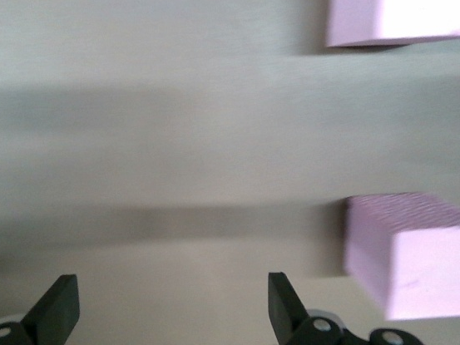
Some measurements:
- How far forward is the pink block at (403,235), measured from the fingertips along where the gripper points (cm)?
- Approximately 2.8 centimetres.
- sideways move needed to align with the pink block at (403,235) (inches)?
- Right by 5.4 inches.
